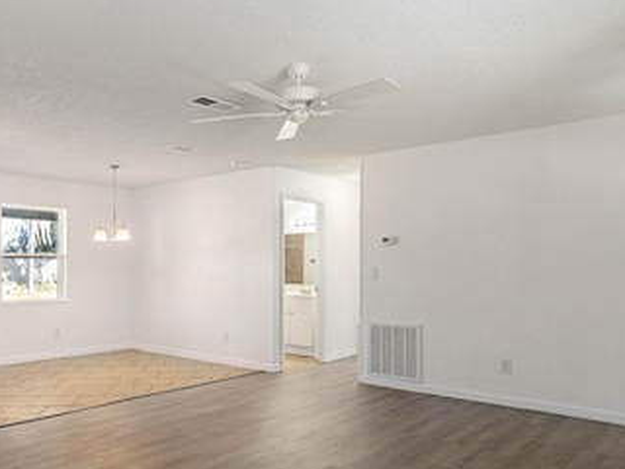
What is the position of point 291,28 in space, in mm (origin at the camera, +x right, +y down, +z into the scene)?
(-130, -1063, 3003)

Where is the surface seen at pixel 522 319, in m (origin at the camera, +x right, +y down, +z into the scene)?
(1.87, 0.80, 5.40)

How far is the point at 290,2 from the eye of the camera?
2.72 m

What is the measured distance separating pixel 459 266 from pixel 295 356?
3133mm

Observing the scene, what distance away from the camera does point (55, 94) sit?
388 cm

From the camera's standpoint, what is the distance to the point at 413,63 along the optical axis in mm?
3617

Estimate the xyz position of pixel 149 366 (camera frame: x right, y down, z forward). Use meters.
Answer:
(-2.14, 1.73, 6.93)

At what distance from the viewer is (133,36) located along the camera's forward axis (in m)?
2.99

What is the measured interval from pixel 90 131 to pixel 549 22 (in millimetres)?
3686

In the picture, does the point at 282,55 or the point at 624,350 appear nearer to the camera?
the point at 282,55

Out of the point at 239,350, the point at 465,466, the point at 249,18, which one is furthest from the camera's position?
the point at 239,350

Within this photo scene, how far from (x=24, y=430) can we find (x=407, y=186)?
4.37 m

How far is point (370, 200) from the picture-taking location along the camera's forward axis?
21.0 ft

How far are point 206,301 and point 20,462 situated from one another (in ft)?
14.1

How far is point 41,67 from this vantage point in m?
3.37

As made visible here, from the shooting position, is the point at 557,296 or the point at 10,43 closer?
the point at 10,43

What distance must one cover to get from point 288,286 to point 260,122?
4.10m

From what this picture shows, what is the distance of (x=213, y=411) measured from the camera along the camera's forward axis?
482cm

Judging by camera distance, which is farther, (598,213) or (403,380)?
(403,380)

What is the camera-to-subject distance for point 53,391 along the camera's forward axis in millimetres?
5331

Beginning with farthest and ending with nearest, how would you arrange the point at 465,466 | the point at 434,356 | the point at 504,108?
the point at 434,356 > the point at 504,108 > the point at 465,466

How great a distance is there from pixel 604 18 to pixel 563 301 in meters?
2.76

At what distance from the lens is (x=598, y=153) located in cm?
514
